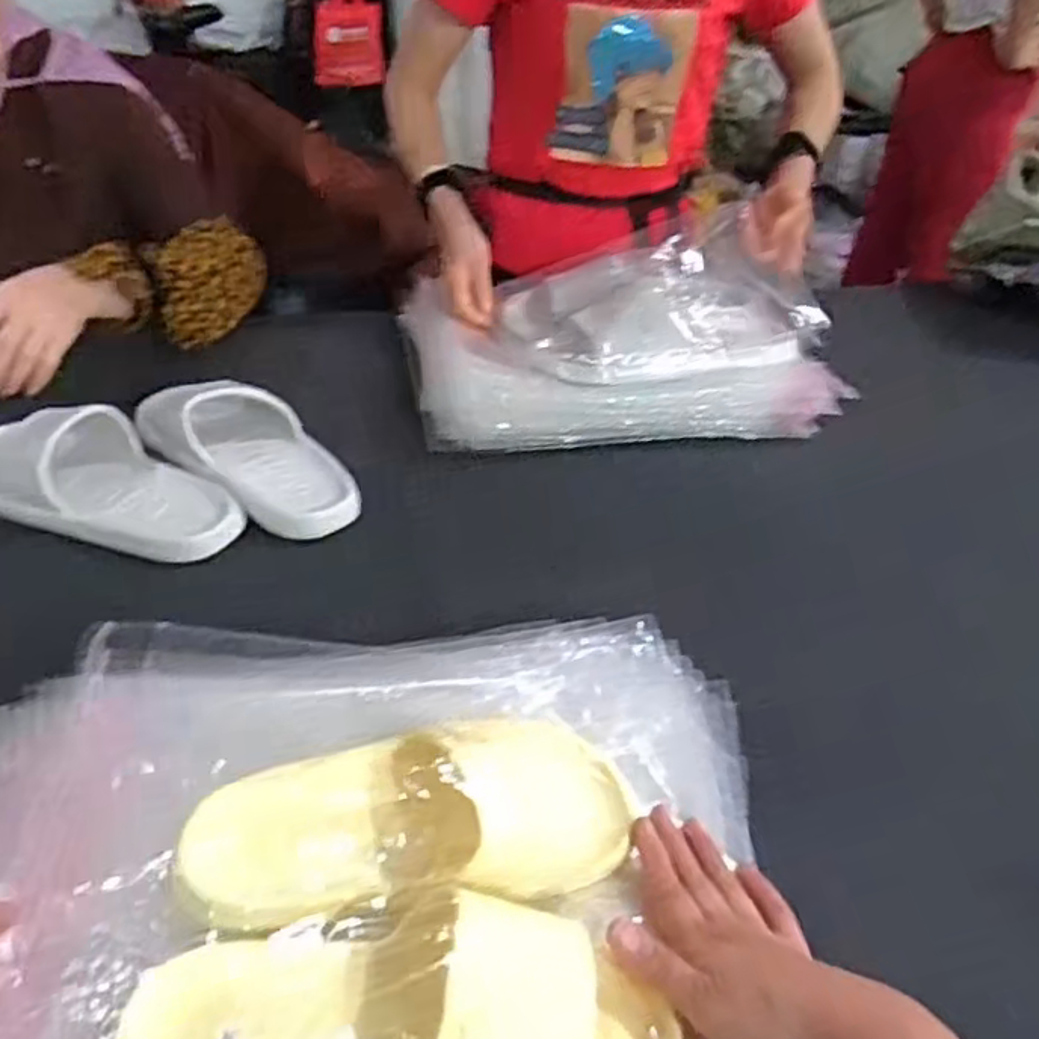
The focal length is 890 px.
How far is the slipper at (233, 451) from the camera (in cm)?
80.4
